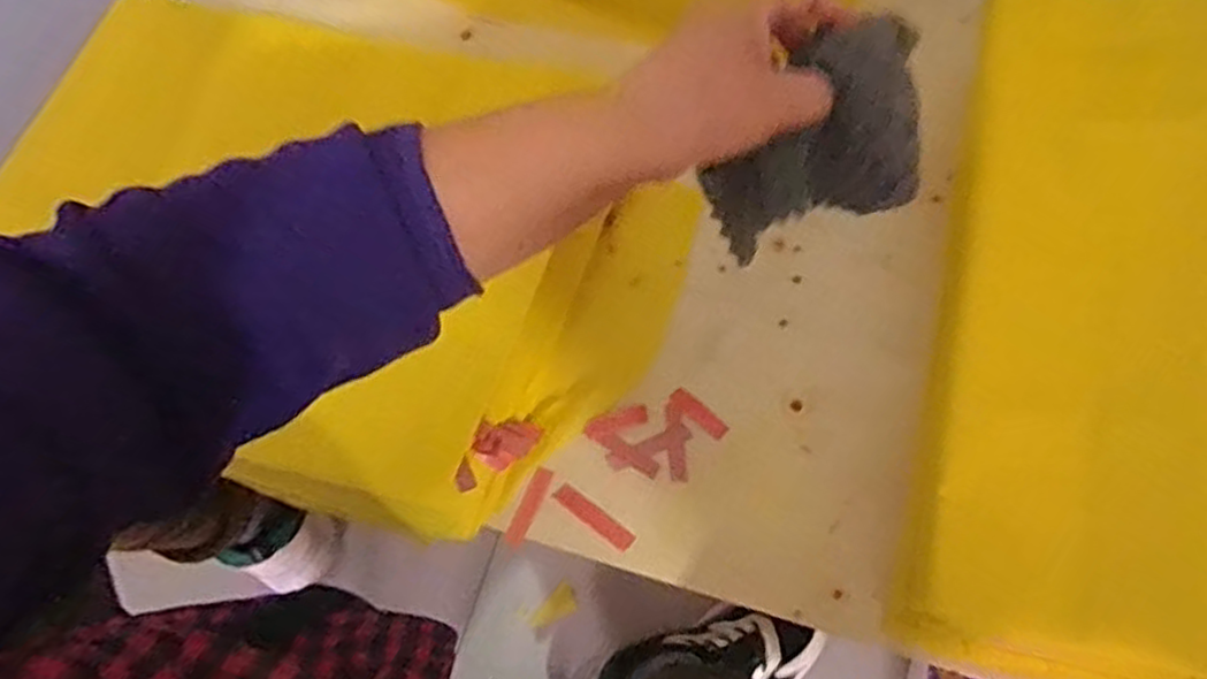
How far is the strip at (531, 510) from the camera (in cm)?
46.0
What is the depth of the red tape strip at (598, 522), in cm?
45.8
